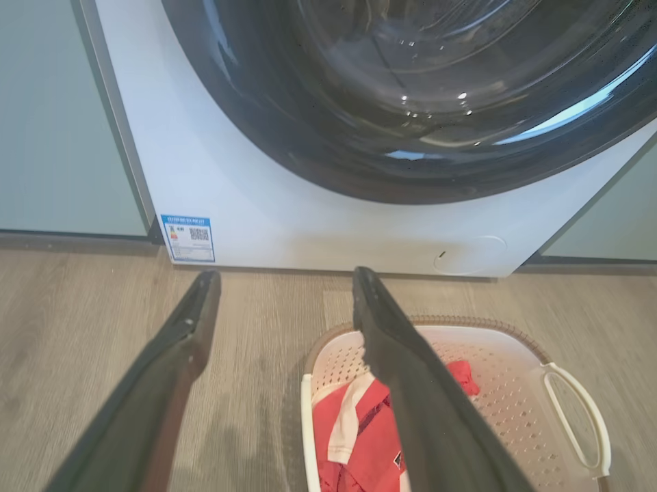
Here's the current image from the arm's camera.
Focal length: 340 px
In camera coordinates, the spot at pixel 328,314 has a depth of 56.5 cm.
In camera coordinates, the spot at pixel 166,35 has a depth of 26.9 cm.
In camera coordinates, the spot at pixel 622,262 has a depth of 68.6 cm.
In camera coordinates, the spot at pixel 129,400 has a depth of 6.2 cm.
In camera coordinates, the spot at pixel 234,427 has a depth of 43.2 cm.
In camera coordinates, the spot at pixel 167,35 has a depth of 26.9 cm.
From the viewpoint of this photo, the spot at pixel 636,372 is 61.6 cm away.
